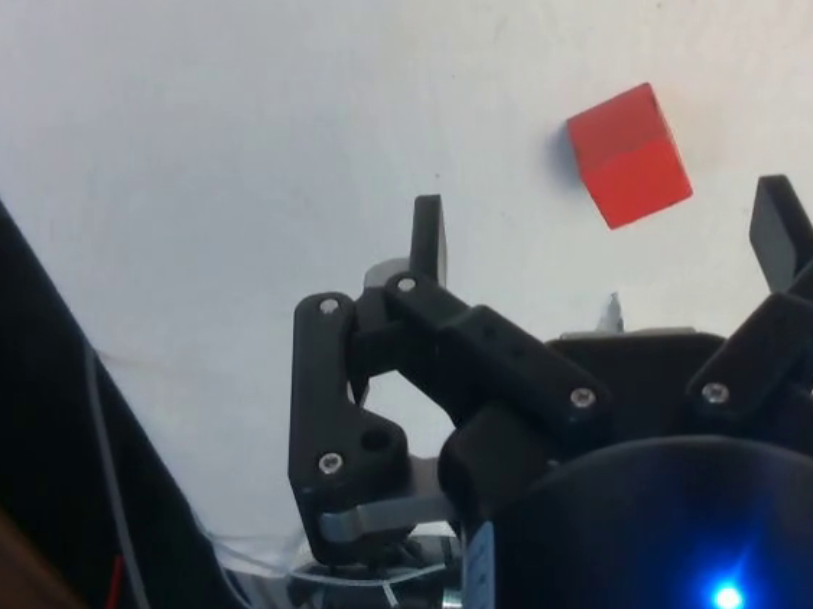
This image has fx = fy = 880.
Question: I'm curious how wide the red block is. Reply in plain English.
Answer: Around 0.051 m, I'd say.

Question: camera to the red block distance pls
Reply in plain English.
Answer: Somewhere near 0.460 m.

